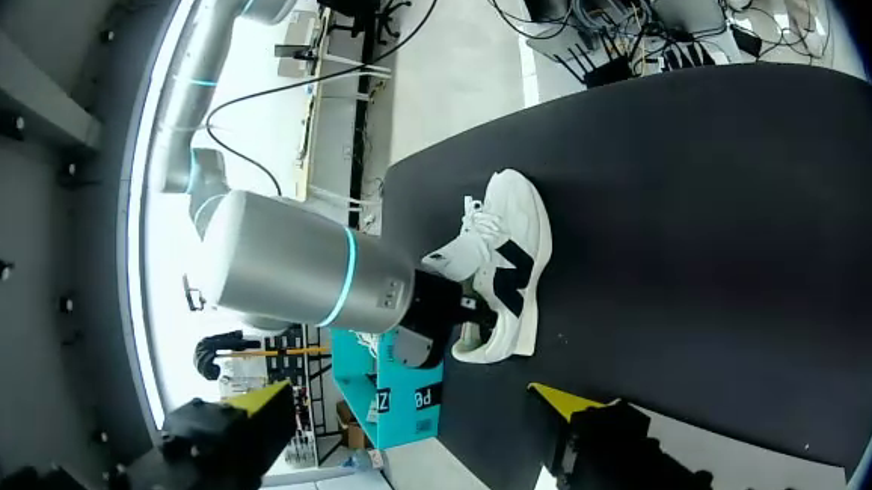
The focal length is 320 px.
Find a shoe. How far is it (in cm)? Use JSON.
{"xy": [500, 248], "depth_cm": 42.3}
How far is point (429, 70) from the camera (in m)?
2.12
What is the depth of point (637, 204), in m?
0.29
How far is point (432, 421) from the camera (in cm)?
69.4
